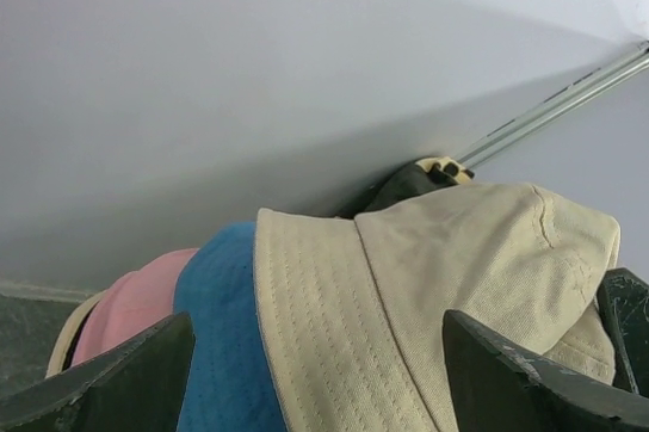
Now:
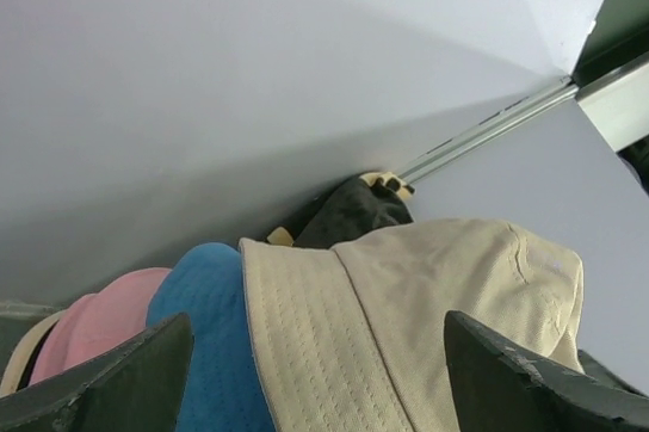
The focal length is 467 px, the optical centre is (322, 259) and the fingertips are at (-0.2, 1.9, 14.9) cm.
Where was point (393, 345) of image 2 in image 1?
[399, 306]
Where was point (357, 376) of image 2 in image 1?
[361, 336]
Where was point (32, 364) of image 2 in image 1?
[76, 342]
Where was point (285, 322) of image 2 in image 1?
[291, 283]
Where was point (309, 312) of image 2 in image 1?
[316, 274]
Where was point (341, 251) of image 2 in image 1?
[361, 220]
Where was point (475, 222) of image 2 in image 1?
[499, 186]
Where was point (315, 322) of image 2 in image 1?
[321, 284]
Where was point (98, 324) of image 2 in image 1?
[135, 297]
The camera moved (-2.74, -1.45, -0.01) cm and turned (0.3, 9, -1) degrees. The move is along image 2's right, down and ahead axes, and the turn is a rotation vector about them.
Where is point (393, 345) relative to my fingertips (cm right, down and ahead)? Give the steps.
Same point in image 1: (399, 306)
Lens distortion: small
With the camera's turn undone = (399, 306) rotated by (-0.3, -9, 1) degrees = (324, 309)
Shift in x = 324 − 393 = -69 px
Pixels from centre = 324 − 322 = 2 px
Depth = (focal length × move right − pixels from centre × move ahead) / shift = (467 × (-2.74) − 2 × (-0.01)) / (-69) = (-1279.58 − (-0.02)) / (-69) = -1279.56 / (-69) = 18.5 cm
Right of the camera = (x − centre x) × depth / focal length = (393 − 322) × 18.5 / 467 = 2.8 cm
Down from the camera = (y − centre y) × depth / focal length = (345 − 259) × 18.5 / 467 = 3.4 cm
From the fingertips = (right, down, depth) − fingertips = (2.8, 3.4, 18.5) − (-0.2, 1.9, 14.9) = (3.0, 1.5, 3.6) cm
Between the fingers? no
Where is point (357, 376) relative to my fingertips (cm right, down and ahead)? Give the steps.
Same point in image 1: (361, 336)
Lens distortion: small
With the camera's turn undone = (361, 336) rotated by (-0.3, -9, 1) degrees = (286, 339)
Shift in x = 286 − 357 = -71 px
Pixels from centre = 286 − 322 = -36 px
Depth = (focal length × move right − pixels from centre × move ahead) / shift = (467 × (-2.74) − (-36) × (-0.01)) / (-71) = (-1279.58 − 0.36) / (-71) = -1279.94 / (-71) = 18.0 cm
Right of the camera = (x − centre x) × depth / focal length = (357 − 322) × 18.0 / 467 = 1.3 cm
Down from the camera = (y − centre y) × depth / focal length = (376 − 259) × 18.0 / 467 = 4.5 cm
From the fingertips = (right, down, depth) − fingertips = (1.3, 4.5, 18.0) − (-0.2, 1.9, 14.9) = (1.5, 2.6, 3.1) cm
Between the fingers? no
